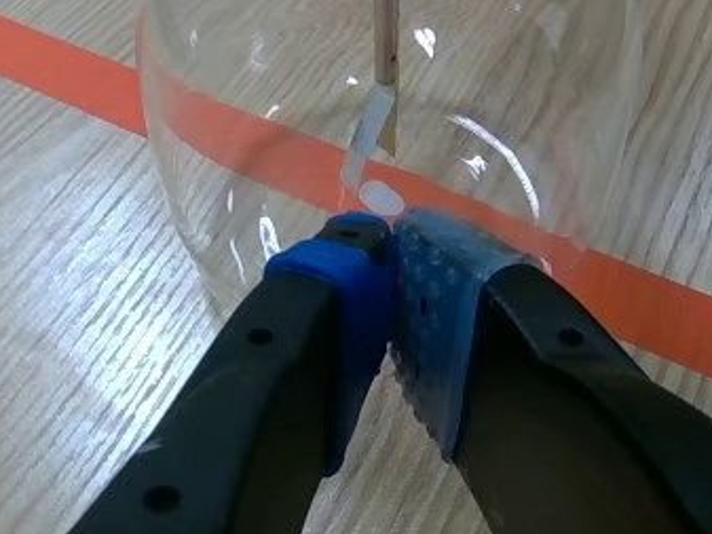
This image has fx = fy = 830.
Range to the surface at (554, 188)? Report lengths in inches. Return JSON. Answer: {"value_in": 7.9}
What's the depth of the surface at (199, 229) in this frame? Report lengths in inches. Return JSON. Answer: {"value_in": 8.1}
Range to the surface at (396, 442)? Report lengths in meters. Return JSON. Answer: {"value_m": 0.170}
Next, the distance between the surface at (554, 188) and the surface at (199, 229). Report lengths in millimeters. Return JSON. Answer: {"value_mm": 87}
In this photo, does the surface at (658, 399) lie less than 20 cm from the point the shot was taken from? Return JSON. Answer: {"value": true}
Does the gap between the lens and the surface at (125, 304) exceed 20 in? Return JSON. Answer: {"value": false}
